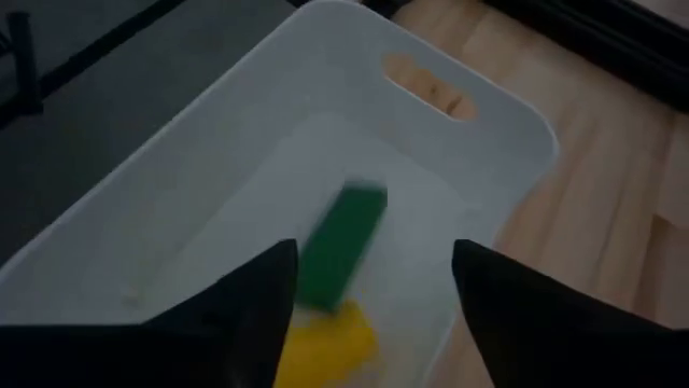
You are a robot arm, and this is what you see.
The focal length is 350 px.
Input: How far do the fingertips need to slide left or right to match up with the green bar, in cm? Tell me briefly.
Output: 1.3 cm left, more or less.
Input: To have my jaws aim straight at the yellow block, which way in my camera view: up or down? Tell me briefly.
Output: Down, in the camera frame.
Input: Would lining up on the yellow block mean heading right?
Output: No
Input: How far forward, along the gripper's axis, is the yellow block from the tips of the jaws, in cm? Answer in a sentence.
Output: I'd say 3.0 cm.
